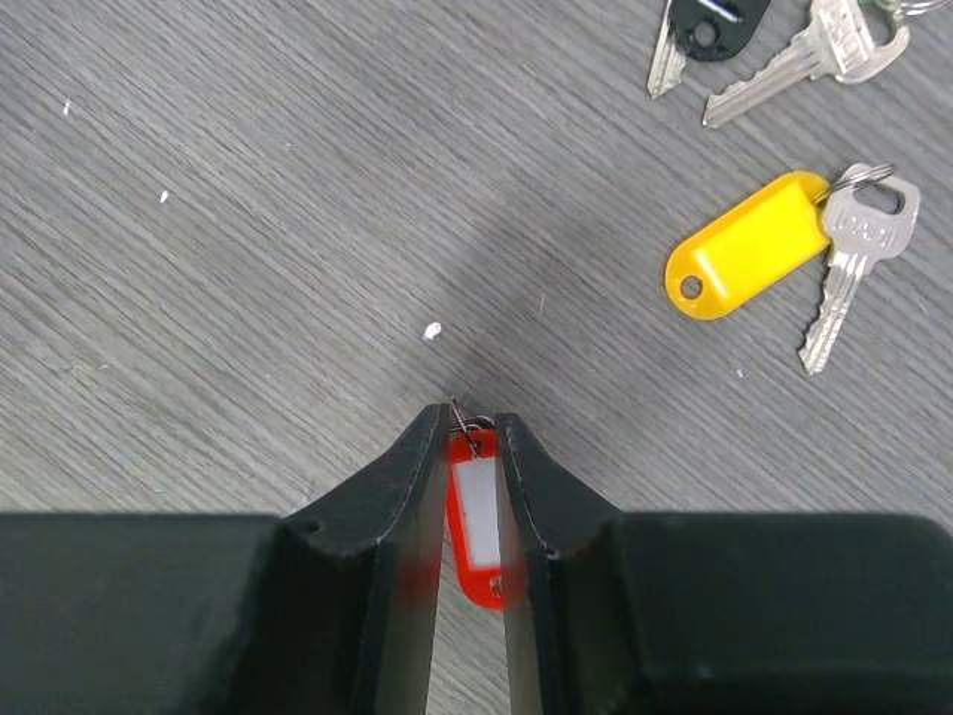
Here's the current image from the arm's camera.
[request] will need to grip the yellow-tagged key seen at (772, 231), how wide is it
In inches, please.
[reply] 0.8
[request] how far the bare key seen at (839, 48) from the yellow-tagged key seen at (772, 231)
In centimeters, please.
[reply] 4.7
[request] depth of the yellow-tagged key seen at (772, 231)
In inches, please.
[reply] 5.7
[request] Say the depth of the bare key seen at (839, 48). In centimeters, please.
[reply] 14.2
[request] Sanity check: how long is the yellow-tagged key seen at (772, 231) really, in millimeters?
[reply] 43
